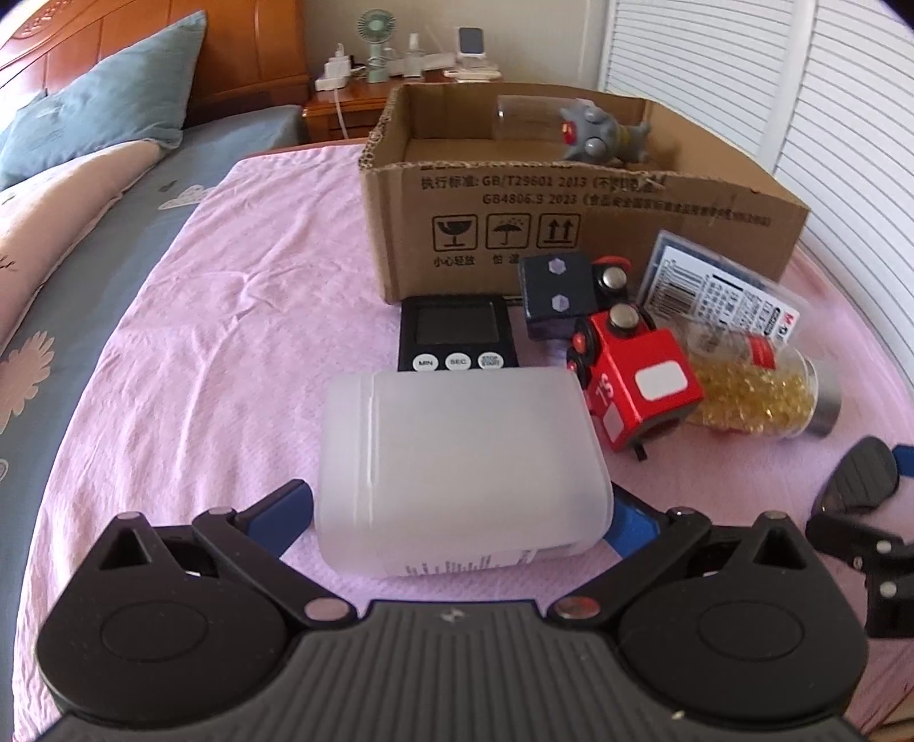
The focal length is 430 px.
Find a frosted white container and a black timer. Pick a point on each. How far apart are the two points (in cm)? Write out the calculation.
Frosted white container: at (445, 470), depth ≈ 11.2 cm
Black timer: at (445, 333), depth ≈ 19.5 cm
Gap in the image plane ≈ 4.6 cm
Depth gap = 19.5 - 11.2 = 8.3 cm
Distance = √(gap in the image plane² + depth gap²) = √(4.6² + 8.3²) = 9.5 cm
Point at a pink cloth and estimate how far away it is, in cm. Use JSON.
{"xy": [198, 410], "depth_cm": 17.7}
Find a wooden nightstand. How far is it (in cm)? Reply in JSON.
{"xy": [363, 101], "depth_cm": 73.7}
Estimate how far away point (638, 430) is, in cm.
13.0
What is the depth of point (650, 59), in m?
0.736
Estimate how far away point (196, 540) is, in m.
0.079
